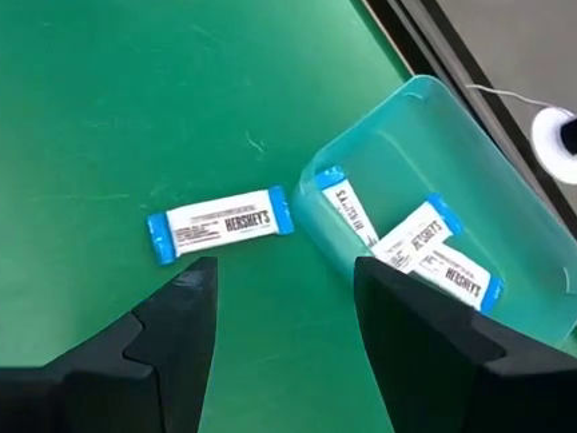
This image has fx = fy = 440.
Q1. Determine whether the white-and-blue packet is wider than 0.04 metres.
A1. no

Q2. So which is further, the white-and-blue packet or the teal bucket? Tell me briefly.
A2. The teal bucket, by depth.

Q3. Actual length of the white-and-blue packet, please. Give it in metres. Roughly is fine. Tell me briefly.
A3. 0.09 metres, roughly.

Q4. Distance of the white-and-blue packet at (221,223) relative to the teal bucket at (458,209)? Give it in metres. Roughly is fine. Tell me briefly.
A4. Just about 0.19 metres.

